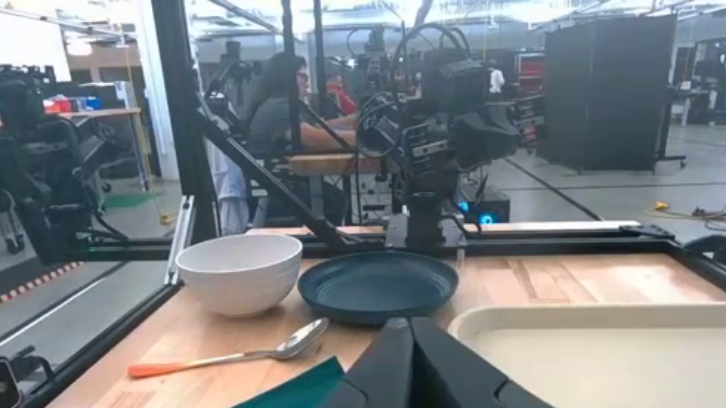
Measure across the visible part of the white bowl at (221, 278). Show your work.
Actual span ≈ 12.7 cm
Opposite edges: (182, 276), (297, 276)
Span in the image = 297 − 182 = 115 px
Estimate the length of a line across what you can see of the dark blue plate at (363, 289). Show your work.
Actual span ≈ 18.9 cm
Opposite edges: (299, 288), (456, 288)
Span in the image = 456 − 299 = 157 px
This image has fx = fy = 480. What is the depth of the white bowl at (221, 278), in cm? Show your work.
Depth = focal length × actual span ÷ span in the image = 480 × 12.7 ÷ 115 = 53.0 cm
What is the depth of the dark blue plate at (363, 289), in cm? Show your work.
Depth = focal length × actual span ÷ span in the image = 480 × 18.9 ÷ 157 = 57.8 cm
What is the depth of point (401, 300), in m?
0.582
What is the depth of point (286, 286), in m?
0.559
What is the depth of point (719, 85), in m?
4.528
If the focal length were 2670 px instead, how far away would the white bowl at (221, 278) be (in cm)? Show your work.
Depth = focal length × actual span ÷ span in the image = 2670 × 12.7 ÷ 115 = 294.9 cm
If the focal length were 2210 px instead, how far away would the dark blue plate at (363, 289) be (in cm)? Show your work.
Depth = focal length × actual span ÷ span in the image = 2210 × 18.9 ÷ 157 = 266.0 cm
